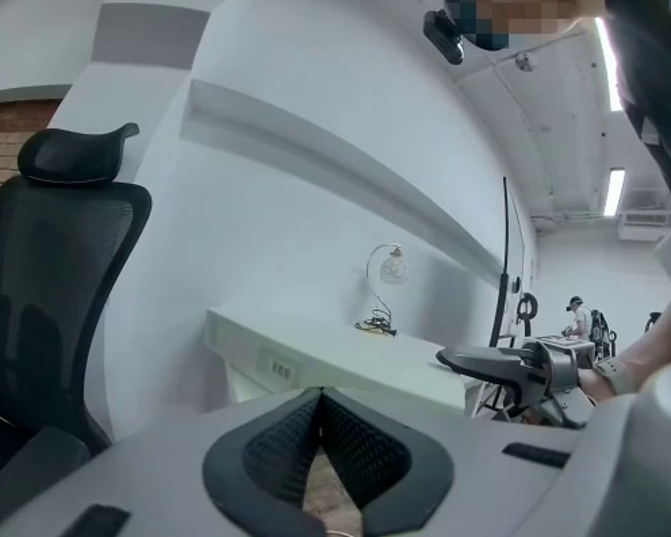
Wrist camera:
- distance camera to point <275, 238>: 755 mm
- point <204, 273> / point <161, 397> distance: 488 mm
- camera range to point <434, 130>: 1163 mm
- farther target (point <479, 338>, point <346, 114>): Point <479, 338>
